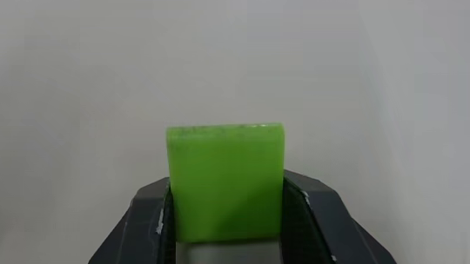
(1) Any idea how wide the light green block seen at (226, 181) is? In centimeters, please. Just the number.
Solution: 2.8
(2) Estimate depth: the light green block seen at (226, 181). In centimeters, please. Just the number.
Solution: 8.6
